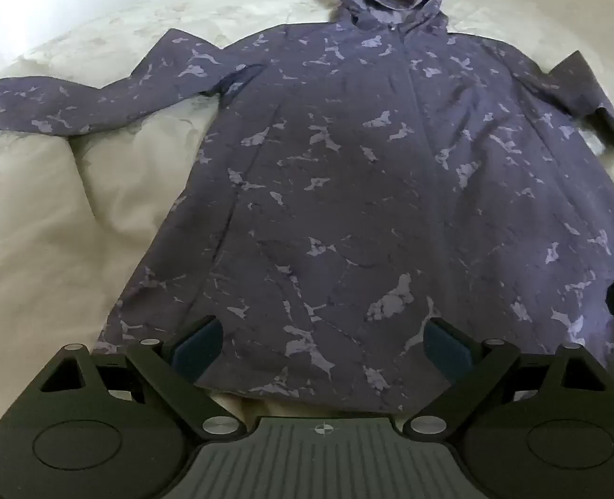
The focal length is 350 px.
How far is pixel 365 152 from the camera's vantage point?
1.009 feet

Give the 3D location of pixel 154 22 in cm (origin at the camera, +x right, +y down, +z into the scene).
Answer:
(-28.6, -40.8, 49.7)

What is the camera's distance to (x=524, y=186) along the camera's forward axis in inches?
10.95

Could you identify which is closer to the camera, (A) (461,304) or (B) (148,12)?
(A) (461,304)

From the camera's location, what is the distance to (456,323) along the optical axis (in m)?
0.217

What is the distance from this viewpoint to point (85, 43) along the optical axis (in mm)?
462

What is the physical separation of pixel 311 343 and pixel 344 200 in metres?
0.119

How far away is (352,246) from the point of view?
252 mm

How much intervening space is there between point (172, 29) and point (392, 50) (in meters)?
0.313

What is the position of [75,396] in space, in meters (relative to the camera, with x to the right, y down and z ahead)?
(-0.053, 0.034, 0.062)

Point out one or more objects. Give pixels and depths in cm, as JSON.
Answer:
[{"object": "cream bedspread", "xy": [68, 228], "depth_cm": 24.8}, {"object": "long purple hooded coat", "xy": [355, 190], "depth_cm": 28.2}]

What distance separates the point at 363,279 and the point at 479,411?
173 millimetres

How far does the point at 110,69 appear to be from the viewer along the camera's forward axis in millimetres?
411

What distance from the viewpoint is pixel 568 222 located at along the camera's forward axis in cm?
25.1

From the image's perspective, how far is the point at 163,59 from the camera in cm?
38.3

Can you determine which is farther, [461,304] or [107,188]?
[107,188]

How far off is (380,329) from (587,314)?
0.167 meters

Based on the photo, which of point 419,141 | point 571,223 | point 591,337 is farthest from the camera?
point 419,141
